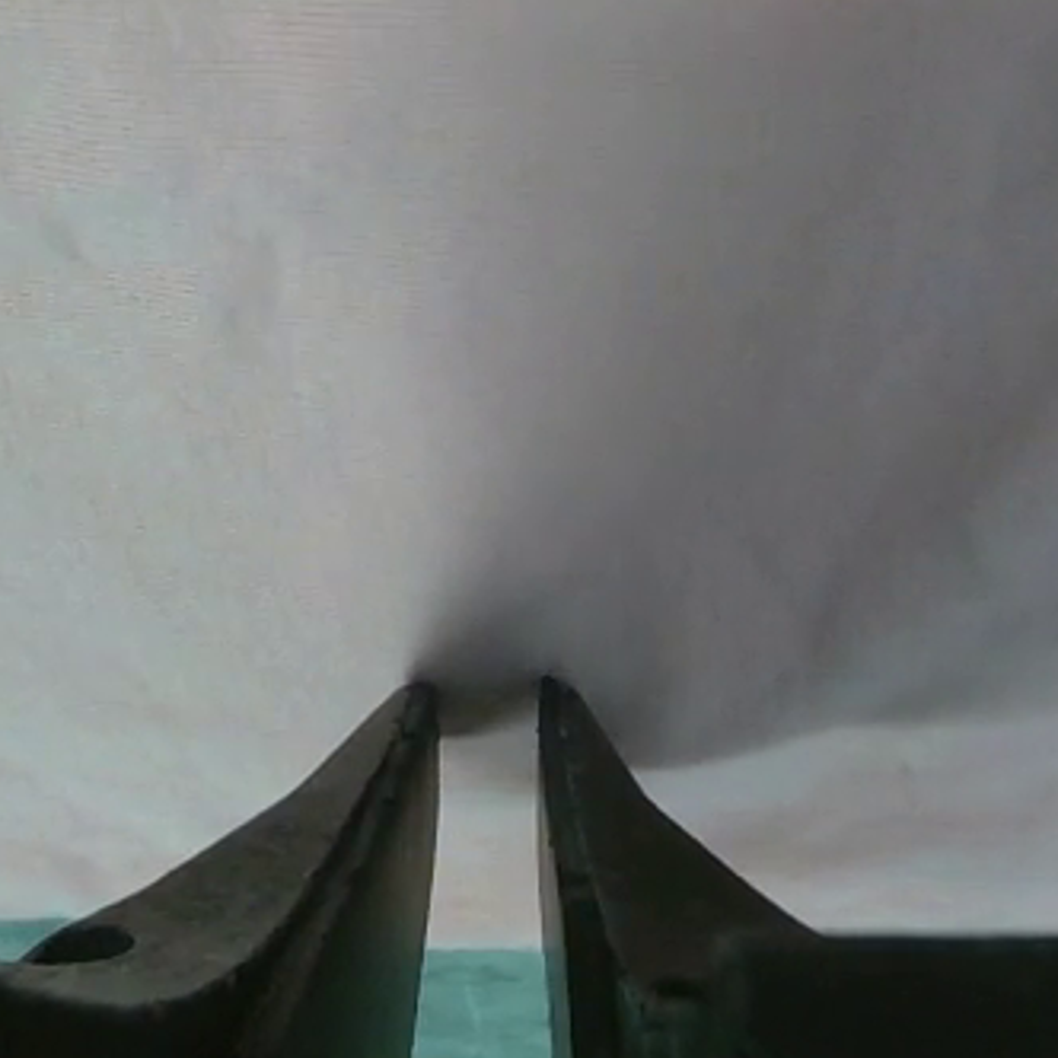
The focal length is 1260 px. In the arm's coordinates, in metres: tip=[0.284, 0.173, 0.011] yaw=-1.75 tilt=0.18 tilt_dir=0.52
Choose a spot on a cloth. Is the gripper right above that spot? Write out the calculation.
Cloth: at (862, 285)
Where the gripper would land: (486, 706)
Gap right in the image ≈ 0.034 m
Gap up in the image ≈ 0.059 m
Image right, in the arm's axes = (cos(yaw), sin(yaw)) = (cos(-1.75), sin(-1.75)) = (-0.178, -0.984)
Image up, in the arm's axes = (-sin(yaw), cos(yaw)) = (0.984, -0.178)
Move = gap right * image right + gap up * image up = 0.034 * (-0.178, -0.984) + 0.059 * (0.984, -0.178) = (0.052, -0.044) m
Target = tip + move = (0.284, 0.173) + (0.052, -0.044) = (0.336, 0.129) m
Distance to move = sqrt(0.052^2 + (-0.044)^2) = 0.068 m
Lined up (within 0.02 m)? 0.068 >= 0.02, so no
